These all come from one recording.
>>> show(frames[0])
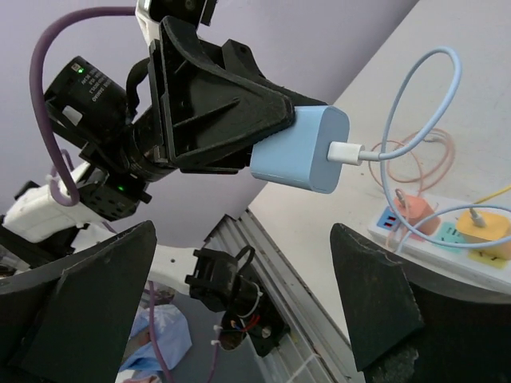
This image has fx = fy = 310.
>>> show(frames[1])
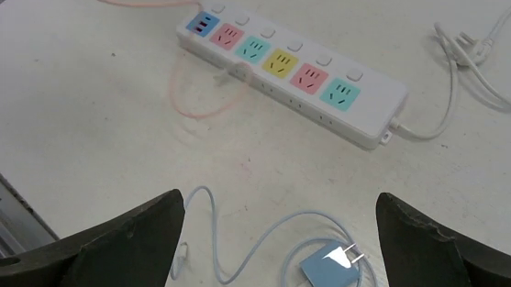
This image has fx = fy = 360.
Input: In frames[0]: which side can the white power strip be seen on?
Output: right
